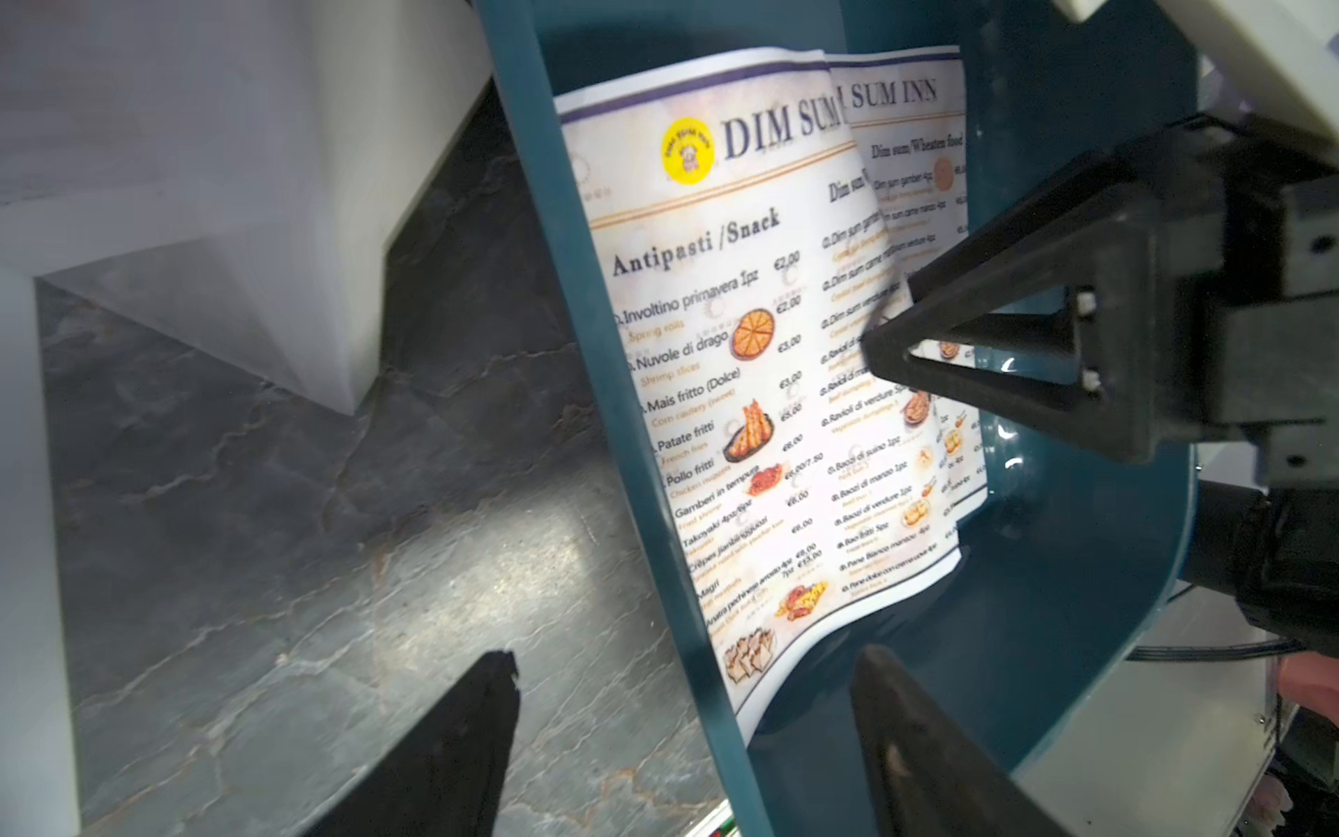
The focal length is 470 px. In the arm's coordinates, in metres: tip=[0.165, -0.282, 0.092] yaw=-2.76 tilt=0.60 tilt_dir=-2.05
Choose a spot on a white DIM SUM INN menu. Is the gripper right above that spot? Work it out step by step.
White DIM SUM INN menu: pixel (769, 169)
Spot straight below the gripper: (572, 548)
Error right in the picture: about 0.050 m
Error up in the picture: about 0.114 m
Picture right, in the arm's axes = (cos(yaw), sin(yaw)) = (cos(-2.76), sin(-2.76)) = (-0.928, -0.372)
Picture up, in the arm's axes = (-sin(yaw), cos(yaw)) = (0.372, -0.928)
Move = error right * picture right + error up * picture up = 0.050 * (-0.928, -0.372) + 0.114 * (0.372, -0.928) = (-0.004, -0.124) m
New position = tip + move = (0.165, -0.282) + (-0.004, -0.124) = (0.161, -0.406) m
Length of the move = sqrt((-0.004)^2 + (-0.124)^2) = 0.124 m
Lined up (within 0.02 m)? 0.124 >= 0.02, so no
